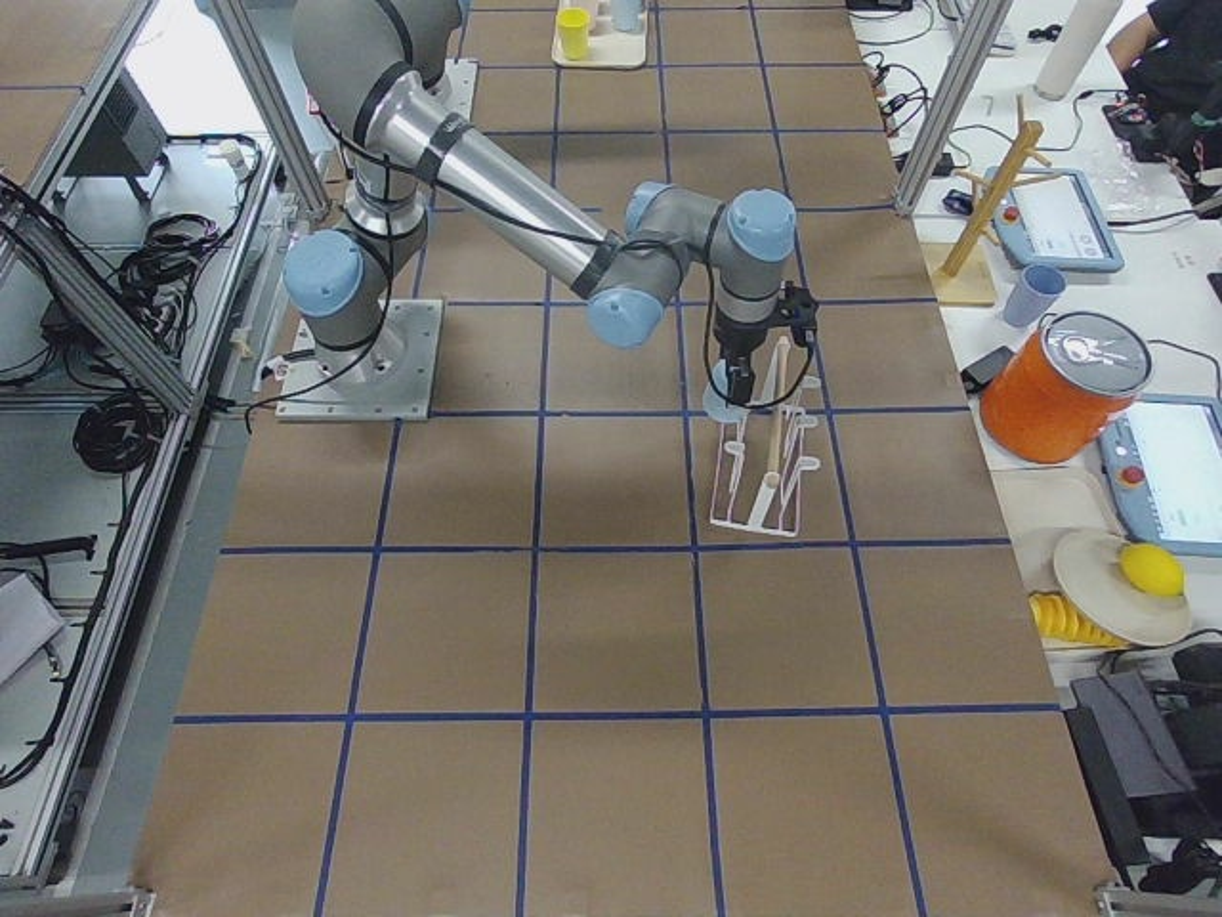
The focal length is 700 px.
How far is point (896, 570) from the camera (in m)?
1.04
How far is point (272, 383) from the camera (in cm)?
120.6
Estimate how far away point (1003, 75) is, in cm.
176.3
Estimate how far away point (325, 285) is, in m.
1.02
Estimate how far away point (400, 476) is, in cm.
112.4
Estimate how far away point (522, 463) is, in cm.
113.1
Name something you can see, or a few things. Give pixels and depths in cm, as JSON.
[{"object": "wooden mug tree stand", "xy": [965, 260], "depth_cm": 141.9}, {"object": "black power adapter", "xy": [970, 379], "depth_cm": 126.1}, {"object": "aluminium frame post", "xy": [978, 37], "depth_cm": 110.0}, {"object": "yellow lemon", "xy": [1158, 572], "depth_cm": 103.4}, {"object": "yellow coiled toy", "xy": [1054, 618], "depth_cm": 104.1}, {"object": "blue cup on desk", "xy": [1039, 285], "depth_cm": 130.8}]
